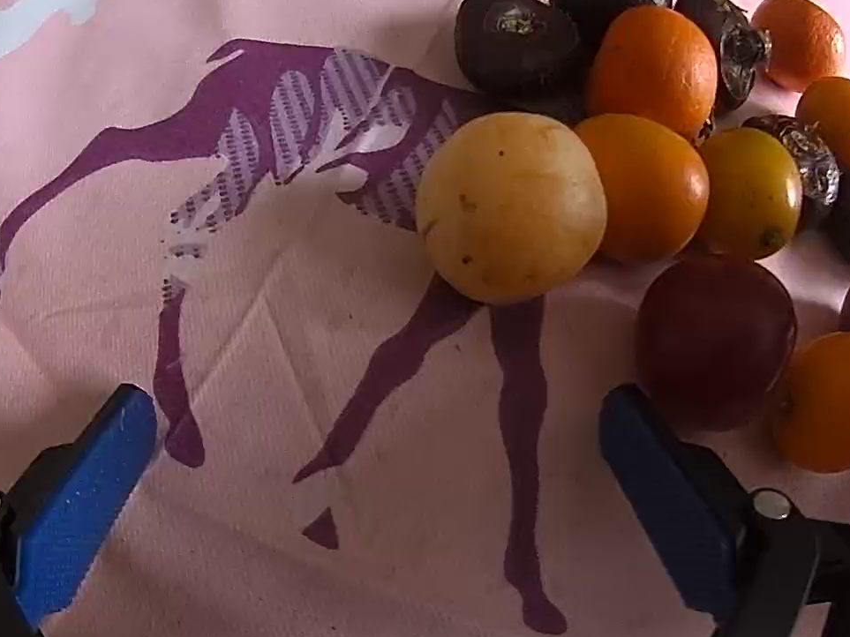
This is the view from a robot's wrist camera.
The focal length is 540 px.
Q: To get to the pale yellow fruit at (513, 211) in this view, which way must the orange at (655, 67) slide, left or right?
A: left
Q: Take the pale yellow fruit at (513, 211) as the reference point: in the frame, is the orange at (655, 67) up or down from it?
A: up
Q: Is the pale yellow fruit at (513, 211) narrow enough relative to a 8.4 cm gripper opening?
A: Yes.
